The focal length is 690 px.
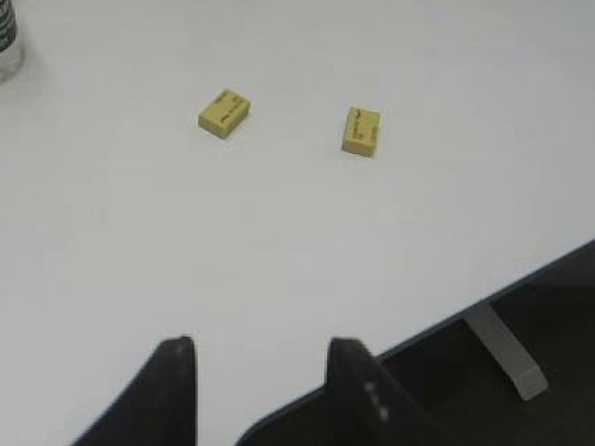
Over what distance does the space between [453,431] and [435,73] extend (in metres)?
0.729

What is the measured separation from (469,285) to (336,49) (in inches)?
8.28

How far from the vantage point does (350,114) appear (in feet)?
1.541

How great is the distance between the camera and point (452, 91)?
0.516 m

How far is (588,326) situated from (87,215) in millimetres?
1076

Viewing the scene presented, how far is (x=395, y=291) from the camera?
1.331 ft

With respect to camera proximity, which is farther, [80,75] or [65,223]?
[80,75]

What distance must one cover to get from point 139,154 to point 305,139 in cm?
11.1

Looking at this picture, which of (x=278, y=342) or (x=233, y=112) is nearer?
(x=278, y=342)

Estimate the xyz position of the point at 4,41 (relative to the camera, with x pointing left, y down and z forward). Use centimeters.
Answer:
(18.5, -11.5, 42.3)

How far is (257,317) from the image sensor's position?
1.244 feet

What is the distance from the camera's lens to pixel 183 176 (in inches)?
16.78

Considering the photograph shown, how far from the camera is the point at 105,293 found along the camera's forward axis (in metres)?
0.370

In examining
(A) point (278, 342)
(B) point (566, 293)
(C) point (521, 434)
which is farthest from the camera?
(B) point (566, 293)

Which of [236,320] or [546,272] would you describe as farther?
[546,272]

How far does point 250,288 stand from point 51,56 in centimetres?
22.4

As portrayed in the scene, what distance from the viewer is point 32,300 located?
1.181 ft

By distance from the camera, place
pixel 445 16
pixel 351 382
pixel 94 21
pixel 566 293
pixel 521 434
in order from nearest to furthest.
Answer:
1. pixel 351 382
2. pixel 94 21
3. pixel 445 16
4. pixel 521 434
5. pixel 566 293

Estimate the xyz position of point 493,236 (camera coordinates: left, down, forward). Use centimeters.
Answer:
(-12.1, 0.8, 44.2)

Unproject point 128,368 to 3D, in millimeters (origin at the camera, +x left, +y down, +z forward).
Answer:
(86, 74, 349)

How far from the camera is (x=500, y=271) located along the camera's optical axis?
428 millimetres

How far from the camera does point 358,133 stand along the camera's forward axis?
459 millimetres

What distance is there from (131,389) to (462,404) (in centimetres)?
109.8
